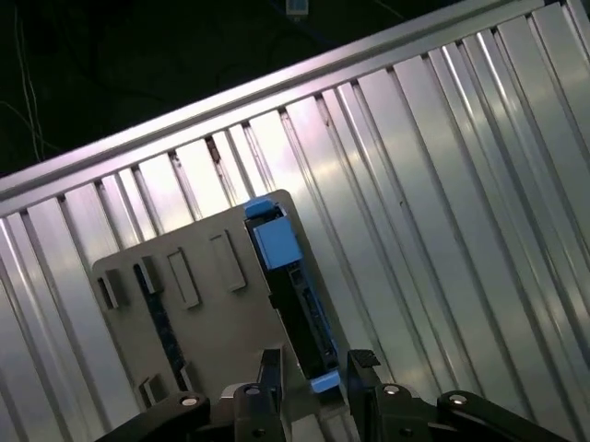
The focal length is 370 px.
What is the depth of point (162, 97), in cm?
119.3
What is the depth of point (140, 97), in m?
1.192
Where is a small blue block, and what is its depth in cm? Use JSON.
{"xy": [275, 237], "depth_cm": 20.9}
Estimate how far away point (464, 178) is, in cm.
37.6
